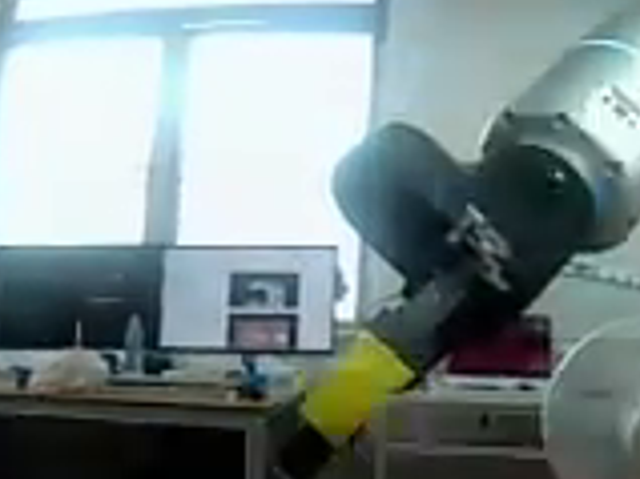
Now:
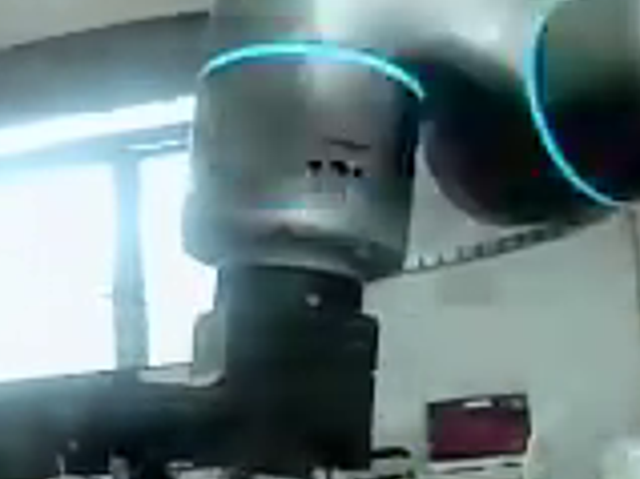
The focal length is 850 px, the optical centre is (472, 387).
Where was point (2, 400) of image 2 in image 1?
[25, 265]
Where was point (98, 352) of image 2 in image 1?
[127, 225]
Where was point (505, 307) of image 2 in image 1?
hidden
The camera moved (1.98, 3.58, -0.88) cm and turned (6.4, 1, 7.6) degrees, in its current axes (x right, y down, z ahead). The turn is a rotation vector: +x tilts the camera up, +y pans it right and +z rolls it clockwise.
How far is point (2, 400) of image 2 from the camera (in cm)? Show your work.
In image 1: (25, 265)
Lens distortion: too large to triangulate
Depth ≈ 244.0 cm
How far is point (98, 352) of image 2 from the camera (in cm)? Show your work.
In image 1: (127, 225)
Lens distortion: too large to triangulate
Depth ≈ 281.7 cm
